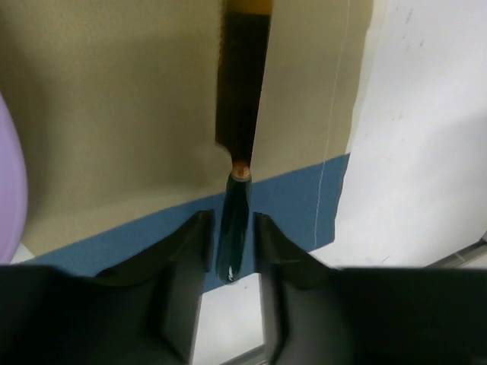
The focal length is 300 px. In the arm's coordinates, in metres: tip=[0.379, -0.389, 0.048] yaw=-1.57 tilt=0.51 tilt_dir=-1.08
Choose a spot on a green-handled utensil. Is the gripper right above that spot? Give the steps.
Green-handled utensil: at (246, 18)
Where the gripper would land: (223, 206)
Offset right in the image ≈ 0.017 m
Offset up in the image ≈ 0.085 m
Image right, in the arm's axes = (cos(yaw), sin(yaw)) = (cos(-1.57), sin(-1.57)) = (0.001, -1.000)
Image up, in the arm's axes = (-sin(yaw), cos(yaw)) = (1.000, 0.001)
Move = offset right × image right + offset up × image up = 0.017 × (0.001, -1.000) + 0.085 × (1.000, 0.001) = (0.085, -0.017) m
New position = tip + move = (0.379, -0.389) + (0.085, -0.017) = (0.464, -0.406) m
Length of the move = √(0.085² + (-0.017)²) = 0.087 m
Lined up (within 0.02 m)? 0.087 ≥ 0.02, so no
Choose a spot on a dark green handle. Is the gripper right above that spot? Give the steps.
Dark green handle: at (232, 228)
Where the gripper would land: (223, 206)
Offset right in the image ≈ 0.003 m
Offset up in the image ≈ -0.014 m
Image right, in the arm's axes = (cos(yaw), sin(yaw)) = (cos(-1.57), sin(-1.57)) = (0.001, -1.000)
Image up, in the arm's axes = (-sin(yaw), cos(yaw)) = (1.000, 0.001)
Move = offset right × image right + offset up × image up = 0.003 × (0.001, -1.000) + (-0.014) × (1.000, 0.001) = (-0.014, -0.003) m
New position = tip + move = (0.379, -0.389) + (-0.014, -0.003) = (0.365, -0.392) m
Length of the move = √((-0.014)² + (-0.003)²) = 0.014 m
Lined up (within 0.02 m)? 0.014 < 0.02, so yes
